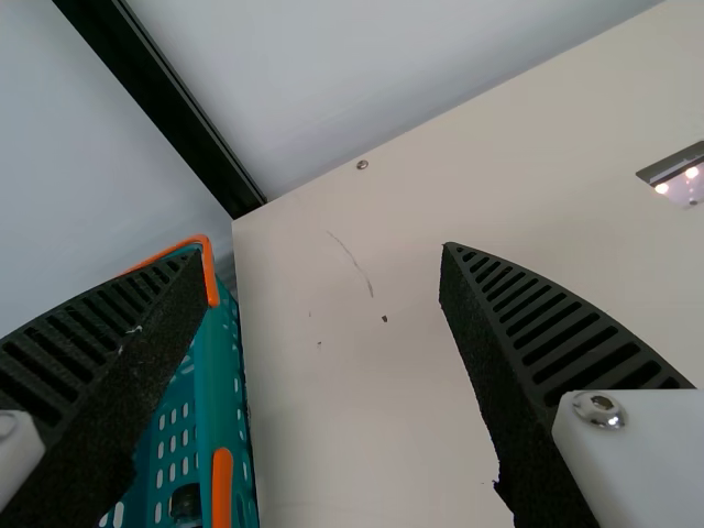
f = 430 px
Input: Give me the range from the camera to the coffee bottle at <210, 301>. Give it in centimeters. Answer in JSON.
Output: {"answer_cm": null}
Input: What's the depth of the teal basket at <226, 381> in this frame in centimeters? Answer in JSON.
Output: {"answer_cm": 31.6}
